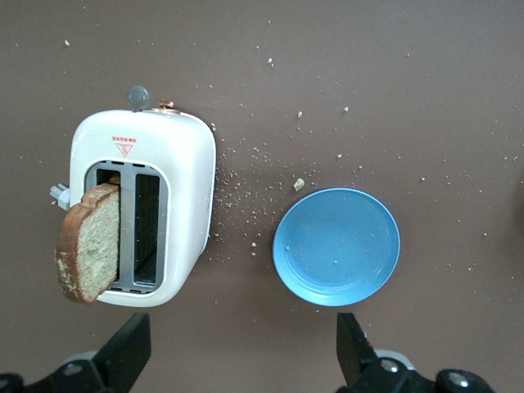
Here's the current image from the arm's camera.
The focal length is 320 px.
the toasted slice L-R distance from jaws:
151 mm to the left.
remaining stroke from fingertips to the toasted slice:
125 mm.
